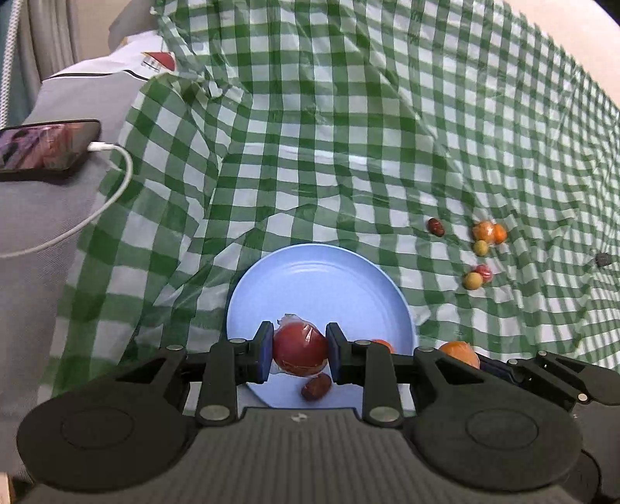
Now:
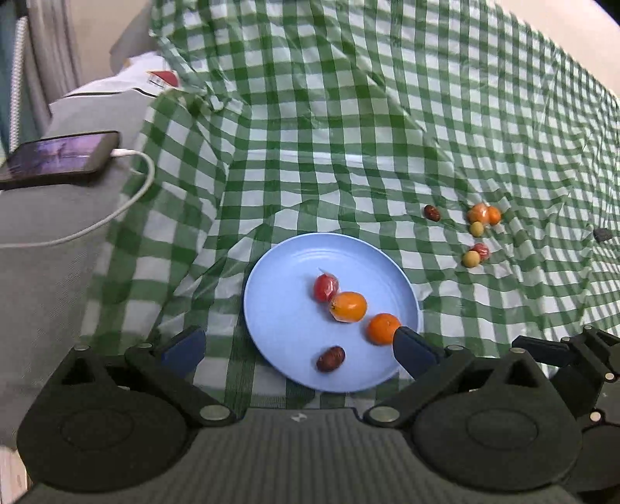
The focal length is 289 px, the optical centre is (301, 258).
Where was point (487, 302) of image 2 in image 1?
[485, 329]
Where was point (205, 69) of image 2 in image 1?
[206, 52]
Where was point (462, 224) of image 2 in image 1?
[466, 241]
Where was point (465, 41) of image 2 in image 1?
[486, 47]
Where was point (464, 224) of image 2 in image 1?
[468, 241]
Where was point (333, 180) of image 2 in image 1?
[334, 183]
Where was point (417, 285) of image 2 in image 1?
[415, 307]
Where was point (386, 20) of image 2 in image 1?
[405, 16]
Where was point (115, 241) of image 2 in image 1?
[87, 248]
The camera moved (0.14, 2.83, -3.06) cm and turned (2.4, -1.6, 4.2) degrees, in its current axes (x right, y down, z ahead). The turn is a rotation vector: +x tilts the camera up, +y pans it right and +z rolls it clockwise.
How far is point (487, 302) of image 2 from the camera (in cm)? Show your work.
Same point in image 1: (485, 329)
Lens distortion: too large to triangulate
Estimated depth ≈ 35.1 cm
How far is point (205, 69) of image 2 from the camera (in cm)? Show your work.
Same point in image 1: (206, 52)
Lens distortion: too large to triangulate
Estimated depth ≈ 46.0 cm
